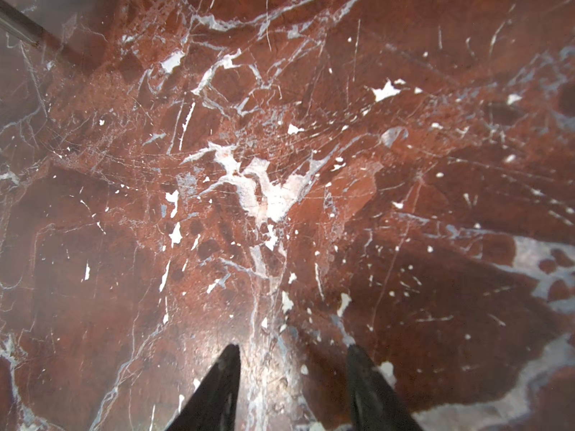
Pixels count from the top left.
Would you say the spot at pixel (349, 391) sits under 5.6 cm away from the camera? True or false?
False

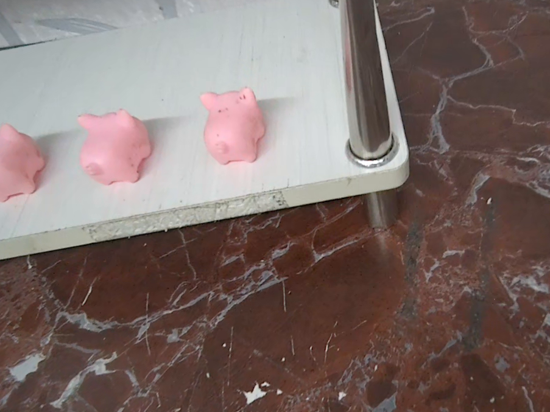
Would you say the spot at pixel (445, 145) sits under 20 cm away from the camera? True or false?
False

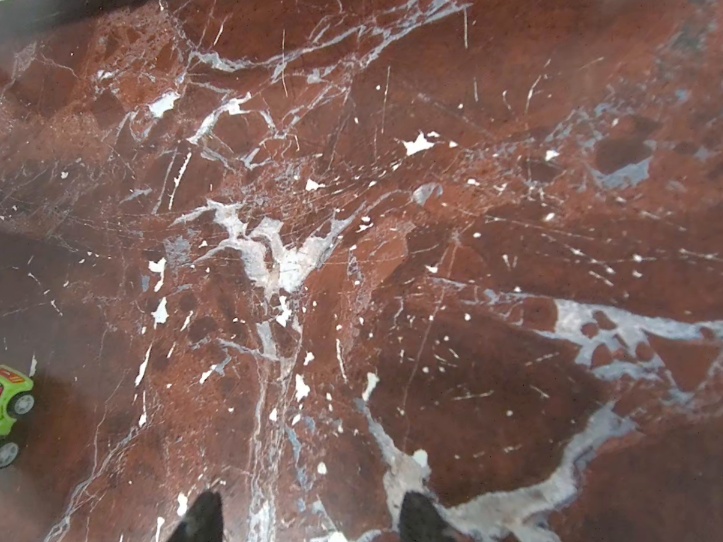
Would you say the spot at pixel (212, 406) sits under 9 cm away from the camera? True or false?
False

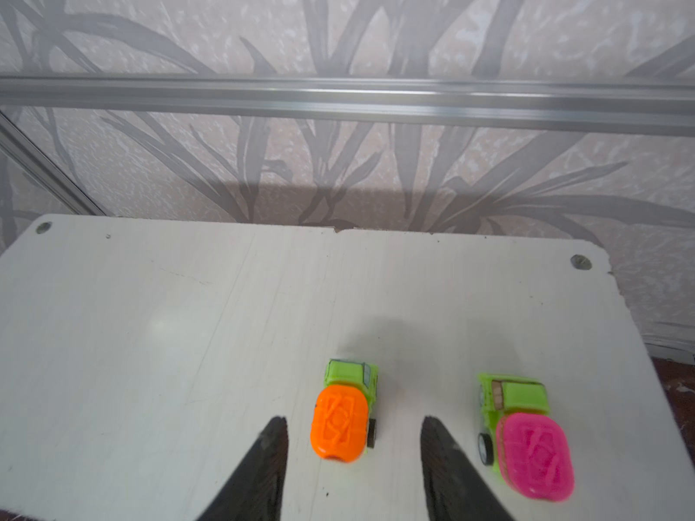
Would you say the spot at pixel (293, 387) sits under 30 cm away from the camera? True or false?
True

